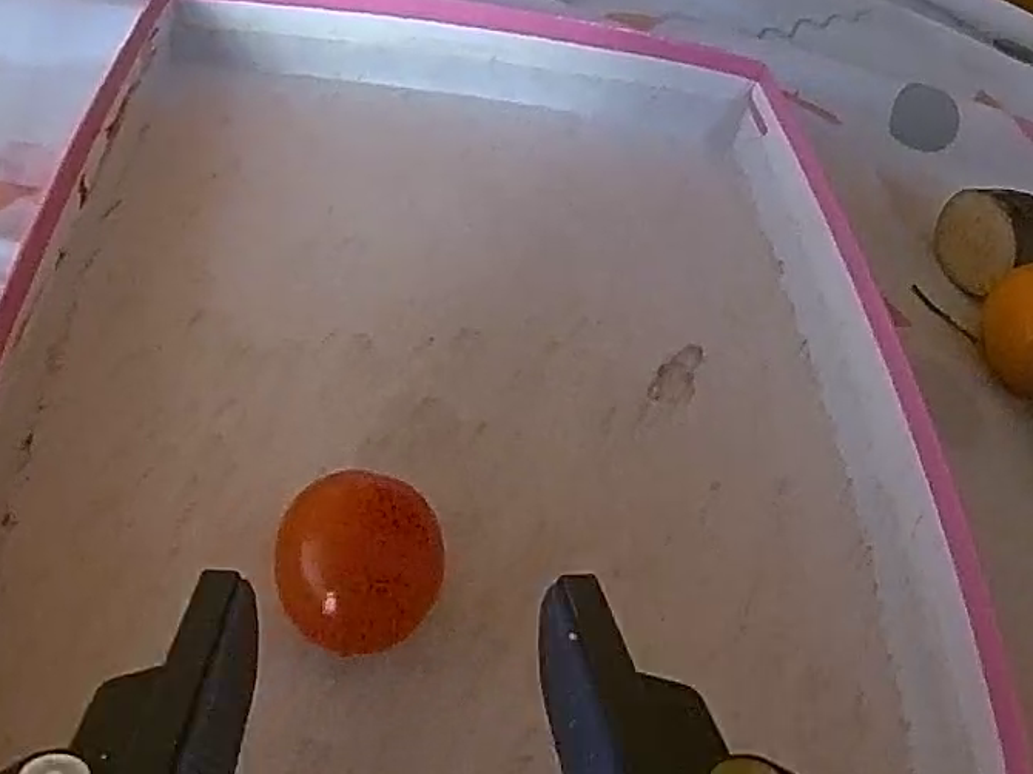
Prompt: Would the red tomato go between two walls 0.01 meters apart?
A) Yes B) No
Response: B)

Prompt: distance the red tomato at [363, 541] and the pink-edged white board at [551, 278]
A) 0.06 meters B) 0.10 meters C) 0.03 meters D) 0.02 meters
Response: B)

Prompt: Please tell me the depth of the red tomato as seen from the camera.
A) 0.24 meters B) 0.15 meters
Response: B)

Prompt: How far is the pink-edged white board from me, looking through this camera?
A) 0.39 meters B) 0.23 meters
Response: B)

